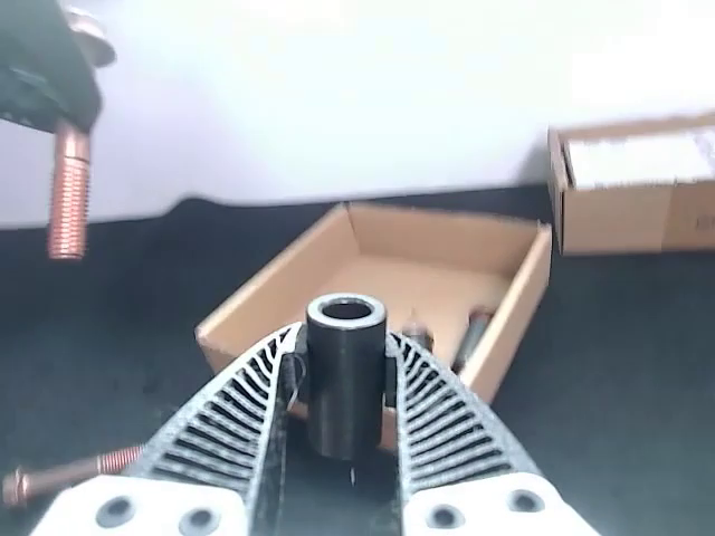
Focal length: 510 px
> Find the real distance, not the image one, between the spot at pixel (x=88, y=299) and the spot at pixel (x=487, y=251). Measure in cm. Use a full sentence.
The segment joining the spot at pixel (x=88, y=299) and the spot at pixel (x=487, y=251) has a length of 33.2 centimetres.
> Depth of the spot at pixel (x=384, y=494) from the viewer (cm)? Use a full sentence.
The camera sees the spot at pixel (x=384, y=494) at a depth of 23.3 centimetres.
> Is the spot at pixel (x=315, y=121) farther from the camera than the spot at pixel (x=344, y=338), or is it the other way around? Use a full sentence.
When the spot at pixel (x=315, y=121) and the spot at pixel (x=344, y=338) are compared by camera distance, the farther is the spot at pixel (x=315, y=121).
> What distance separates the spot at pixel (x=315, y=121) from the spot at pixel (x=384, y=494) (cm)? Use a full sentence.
The 3D distance between the spot at pixel (x=315, y=121) and the spot at pixel (x=384, y=494) comes to 33.4 centimetres.
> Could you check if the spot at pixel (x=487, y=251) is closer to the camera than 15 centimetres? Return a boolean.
false
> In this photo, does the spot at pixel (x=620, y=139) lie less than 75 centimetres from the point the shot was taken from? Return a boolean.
true
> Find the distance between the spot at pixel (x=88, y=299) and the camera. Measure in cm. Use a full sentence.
The range from the camera to the spot at pixel (x=88, y=299) is 43.5 centimetres.
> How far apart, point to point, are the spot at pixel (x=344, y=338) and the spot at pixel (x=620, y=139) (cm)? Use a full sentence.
The direct distance between the spot at pixel (x=344, y=338) and the spot at pixel (x=620, y=139) works out to 38.0 centimetres.
